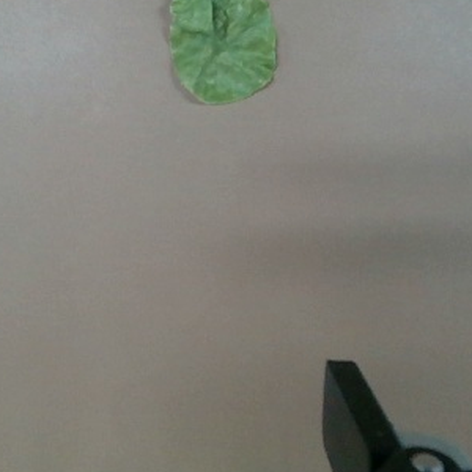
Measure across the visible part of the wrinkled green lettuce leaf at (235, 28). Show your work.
Real size: about 10.1 cm
Opposite edges: (170, 28), (272, 28)
Apparent size = 272 - 170 = 102 px
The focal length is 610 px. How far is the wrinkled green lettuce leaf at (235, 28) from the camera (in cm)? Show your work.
Distance = focal length * real size / apparent size = 610 * 10.1 / 102 = 60.4 cm
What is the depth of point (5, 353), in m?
0.65
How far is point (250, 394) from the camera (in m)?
0.66
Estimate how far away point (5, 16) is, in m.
0.60
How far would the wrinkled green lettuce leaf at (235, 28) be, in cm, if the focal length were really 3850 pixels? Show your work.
Distance = focal length * real size / apparent size = 3850 * 10.1 / 102 = 381.2 cm
